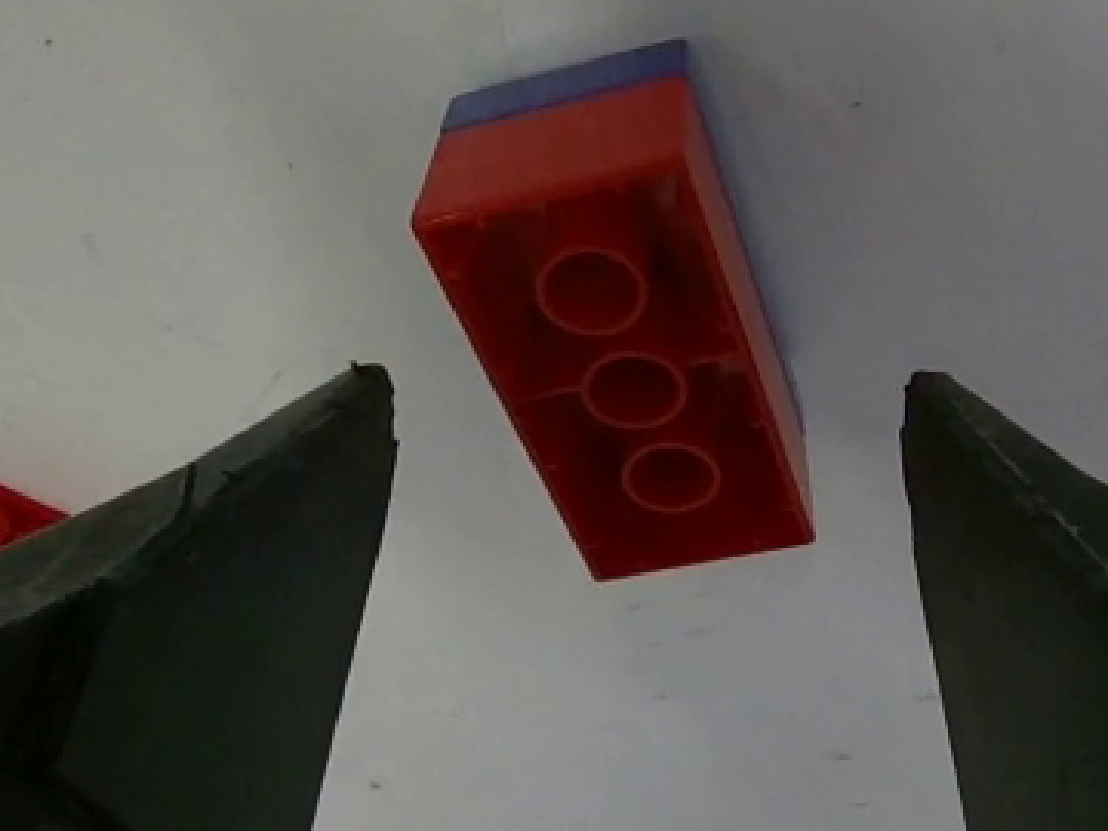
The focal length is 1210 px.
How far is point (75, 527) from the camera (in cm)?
9.6
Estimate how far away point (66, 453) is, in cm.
20.1
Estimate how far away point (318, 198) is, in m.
0.169
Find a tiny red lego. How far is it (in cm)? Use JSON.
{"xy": [577, 232], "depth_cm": 13.3}
